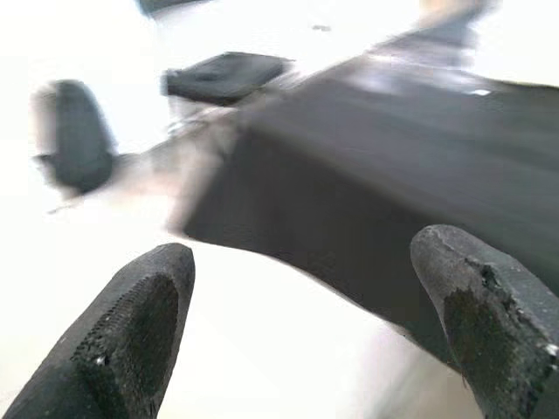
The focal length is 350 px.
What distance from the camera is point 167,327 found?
0.261 feet

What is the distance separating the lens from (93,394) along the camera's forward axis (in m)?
0.06

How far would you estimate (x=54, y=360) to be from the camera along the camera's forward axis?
60 mm

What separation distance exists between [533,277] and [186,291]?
7.8 cm

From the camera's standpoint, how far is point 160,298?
77 mm

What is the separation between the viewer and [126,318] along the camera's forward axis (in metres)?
0.07

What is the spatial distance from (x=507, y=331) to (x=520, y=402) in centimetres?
1.2

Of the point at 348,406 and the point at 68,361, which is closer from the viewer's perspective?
the point at 68,361

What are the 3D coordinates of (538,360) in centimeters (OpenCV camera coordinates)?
(4.3, 2.5, 5.8)

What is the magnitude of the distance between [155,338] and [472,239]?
76 mm

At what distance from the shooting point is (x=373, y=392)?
2.711 feet

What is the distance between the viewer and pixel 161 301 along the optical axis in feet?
0.25

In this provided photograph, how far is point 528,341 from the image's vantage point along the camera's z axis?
60 mm

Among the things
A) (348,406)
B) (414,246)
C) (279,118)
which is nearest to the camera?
(414,246)

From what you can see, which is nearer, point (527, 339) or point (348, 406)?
point (527, 339)

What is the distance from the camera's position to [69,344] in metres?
0.06

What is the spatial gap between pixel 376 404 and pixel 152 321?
886 mm

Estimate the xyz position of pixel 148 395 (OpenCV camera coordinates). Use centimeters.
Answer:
(-2.6, 3.8, 7.2)

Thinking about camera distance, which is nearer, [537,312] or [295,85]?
[537,312]

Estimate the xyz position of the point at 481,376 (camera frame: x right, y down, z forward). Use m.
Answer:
(0.041, 0.034, 0.071)

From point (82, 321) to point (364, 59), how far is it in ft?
1.47

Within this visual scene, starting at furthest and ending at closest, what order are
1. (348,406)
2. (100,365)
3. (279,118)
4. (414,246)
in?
(348,406) > (279,118) > (414,246) > (100,365)
